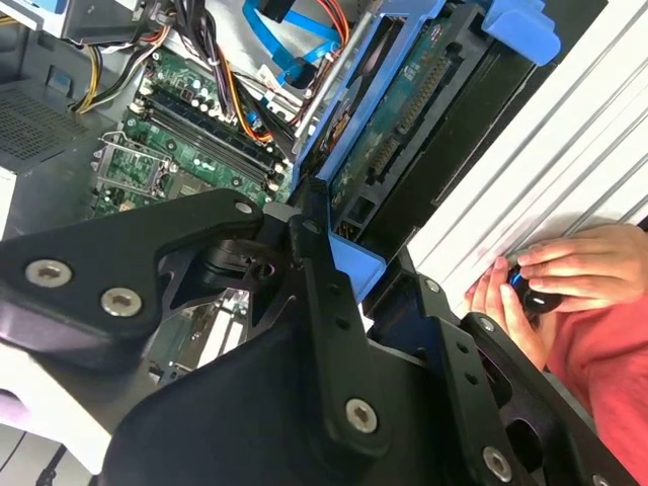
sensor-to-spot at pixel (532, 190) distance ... 44.0 centimetres
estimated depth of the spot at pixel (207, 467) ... 5.4 centimetres
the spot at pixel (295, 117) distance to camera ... 34.3 centimetres
